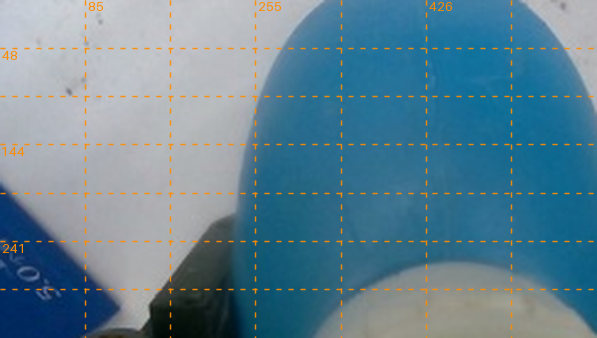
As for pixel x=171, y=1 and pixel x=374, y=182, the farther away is pixel x=171, y=1.
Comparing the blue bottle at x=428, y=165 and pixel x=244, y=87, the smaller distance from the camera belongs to the blue bottle at x=428, y=165.
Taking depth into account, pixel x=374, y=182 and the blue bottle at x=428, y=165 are 0.8 centimeters apart.
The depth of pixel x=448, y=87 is 7.9 centimeters.
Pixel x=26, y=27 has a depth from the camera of 22.1 centimeters.
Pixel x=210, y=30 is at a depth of 21.4 centimeters.
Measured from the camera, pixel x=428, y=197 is 7.1 centimeters away.
